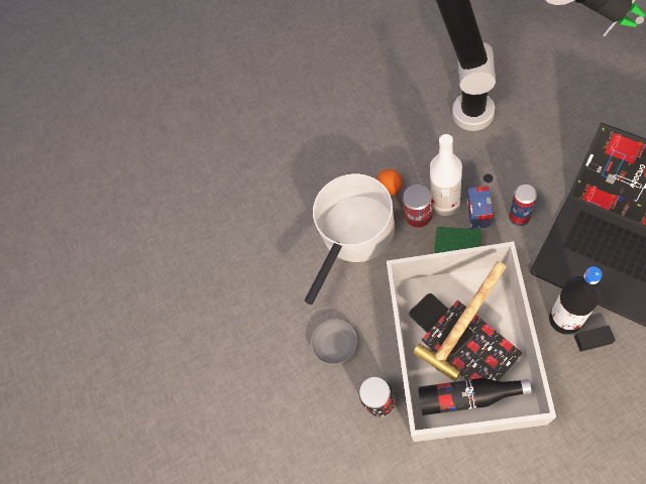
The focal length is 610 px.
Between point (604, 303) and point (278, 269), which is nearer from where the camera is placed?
point (604, 303)

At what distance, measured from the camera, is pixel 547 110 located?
1.656 meters

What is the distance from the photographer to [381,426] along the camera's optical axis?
1.399 metres

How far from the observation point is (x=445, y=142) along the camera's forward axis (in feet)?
4.350

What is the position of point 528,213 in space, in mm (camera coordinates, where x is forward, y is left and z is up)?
(1468, -503, 70)

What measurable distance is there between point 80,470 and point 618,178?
4.824 feet

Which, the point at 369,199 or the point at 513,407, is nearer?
the point at 513,407

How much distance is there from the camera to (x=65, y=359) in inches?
63.56

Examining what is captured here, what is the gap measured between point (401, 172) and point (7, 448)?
1221 millimetres

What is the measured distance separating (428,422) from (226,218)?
76.8 centimetres

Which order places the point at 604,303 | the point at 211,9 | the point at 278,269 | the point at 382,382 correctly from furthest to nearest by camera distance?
the point at 211,9
the point at 278,269
the point at 604,303
the point at 382,382

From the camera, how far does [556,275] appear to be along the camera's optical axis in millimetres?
1453

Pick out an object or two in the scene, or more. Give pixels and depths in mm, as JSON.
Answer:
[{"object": "can", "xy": [523, 204], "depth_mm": 1423}, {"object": "bowl", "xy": [333, 342], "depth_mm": 1497}, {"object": "bottle", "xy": [576, 301], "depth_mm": 1229}]

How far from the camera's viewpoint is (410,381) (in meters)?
1.425

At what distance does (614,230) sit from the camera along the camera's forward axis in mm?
1471

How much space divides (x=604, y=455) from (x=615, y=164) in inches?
26.19

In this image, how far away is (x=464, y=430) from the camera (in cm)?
126.7

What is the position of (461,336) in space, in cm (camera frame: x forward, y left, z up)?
(134.9, -31.1, -21.1)
